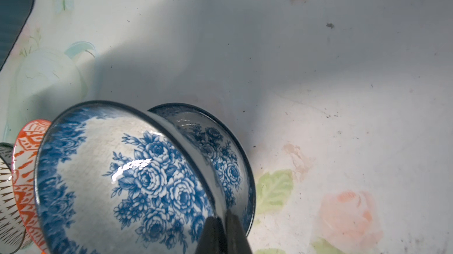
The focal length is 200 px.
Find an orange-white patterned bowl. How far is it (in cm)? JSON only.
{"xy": [26, 145], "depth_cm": 19.3}
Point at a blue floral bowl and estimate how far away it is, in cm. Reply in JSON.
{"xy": [130, 188], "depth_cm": 14.2}
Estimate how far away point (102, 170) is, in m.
0.135
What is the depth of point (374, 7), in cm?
14.7
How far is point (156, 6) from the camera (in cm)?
21.4
